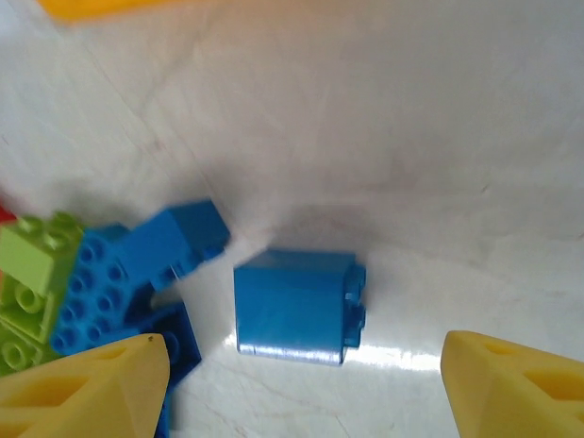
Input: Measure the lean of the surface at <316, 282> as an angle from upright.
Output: 60°
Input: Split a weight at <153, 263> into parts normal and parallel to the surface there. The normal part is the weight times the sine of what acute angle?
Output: 88°
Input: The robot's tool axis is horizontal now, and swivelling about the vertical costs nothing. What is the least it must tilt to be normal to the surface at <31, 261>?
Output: 90°
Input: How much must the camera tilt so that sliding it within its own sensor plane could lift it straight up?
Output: 71°
